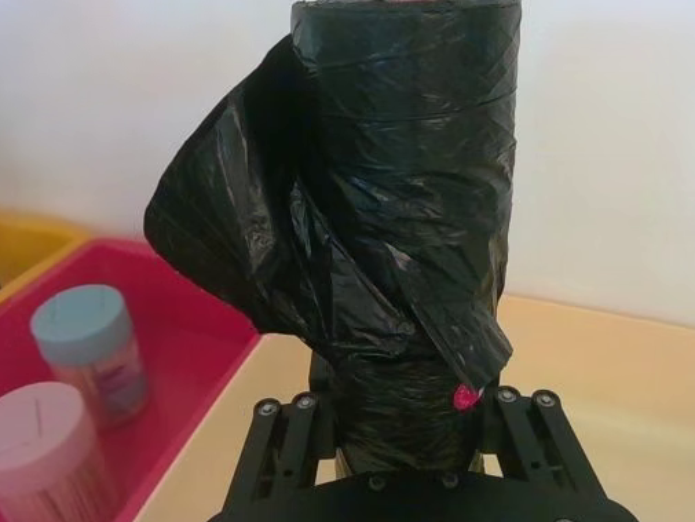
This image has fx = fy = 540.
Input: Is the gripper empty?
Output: No, it's holding something.
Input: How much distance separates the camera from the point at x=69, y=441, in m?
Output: Close to 0.251m.
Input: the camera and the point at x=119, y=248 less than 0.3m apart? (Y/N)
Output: N
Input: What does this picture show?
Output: A black robotic gripper holds a roll of shiny black plastic above a pale surface, with lidded containers in a pink tray to the left.
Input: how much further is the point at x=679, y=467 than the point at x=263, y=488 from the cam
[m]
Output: Roughly 0.183m farther from the camera.
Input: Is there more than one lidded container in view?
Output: Yes, two lidded containers can be seen on the left.
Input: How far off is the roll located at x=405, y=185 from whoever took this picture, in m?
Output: Roughly 0.097m.
